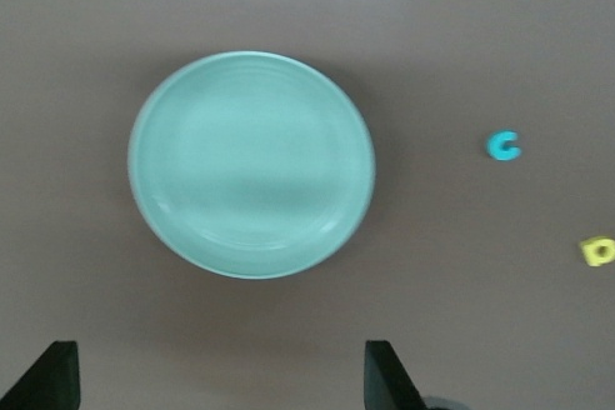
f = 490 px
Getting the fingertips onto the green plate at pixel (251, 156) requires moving 0.8 cm to the right, 4.9 cm up and 25.6 cm forward.
